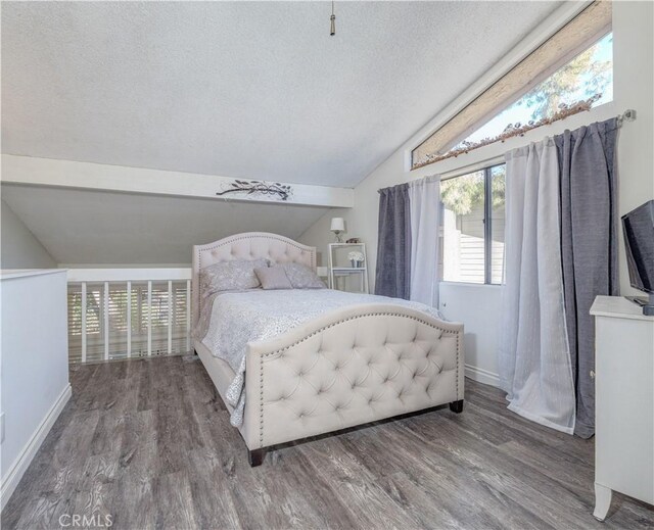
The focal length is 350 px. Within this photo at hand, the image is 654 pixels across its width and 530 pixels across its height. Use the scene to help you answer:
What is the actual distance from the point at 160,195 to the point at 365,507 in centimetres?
361

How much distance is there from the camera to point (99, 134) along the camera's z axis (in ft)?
10.0

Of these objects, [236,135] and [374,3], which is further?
[236,135]

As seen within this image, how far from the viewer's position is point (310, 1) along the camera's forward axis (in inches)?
84.3

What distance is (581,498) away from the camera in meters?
1.51

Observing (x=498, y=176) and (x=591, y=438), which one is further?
(x=498, y=176)

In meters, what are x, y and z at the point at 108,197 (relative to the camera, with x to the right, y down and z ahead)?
(-2.38, -0.74, 3.82)

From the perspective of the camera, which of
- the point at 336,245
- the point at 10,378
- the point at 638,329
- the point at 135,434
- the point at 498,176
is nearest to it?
the point at 638,329

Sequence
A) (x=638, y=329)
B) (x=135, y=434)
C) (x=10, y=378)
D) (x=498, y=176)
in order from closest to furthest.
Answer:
(x=638, y=329)
(x=10, y=378)
(x=135, y=434)
(x=498, y=176)

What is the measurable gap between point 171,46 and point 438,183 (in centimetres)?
243

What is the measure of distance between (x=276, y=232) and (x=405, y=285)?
2403 mm

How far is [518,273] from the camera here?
2576 mm

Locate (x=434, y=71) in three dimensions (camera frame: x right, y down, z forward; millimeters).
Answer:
(870, -1558, 2824)

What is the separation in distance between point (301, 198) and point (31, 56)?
9.08 ft

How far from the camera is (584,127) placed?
2.18 m

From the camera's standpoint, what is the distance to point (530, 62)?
8.80ft

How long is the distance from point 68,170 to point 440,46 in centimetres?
347

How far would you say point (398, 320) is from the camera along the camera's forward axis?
2113 mm

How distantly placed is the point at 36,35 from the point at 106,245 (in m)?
2.98

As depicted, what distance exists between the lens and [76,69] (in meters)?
2.40

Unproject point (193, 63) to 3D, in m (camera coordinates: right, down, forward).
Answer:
(-0.95, -1.43, 2.48)

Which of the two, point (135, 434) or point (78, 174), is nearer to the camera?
point (135, 434)

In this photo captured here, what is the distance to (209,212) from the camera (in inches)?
177
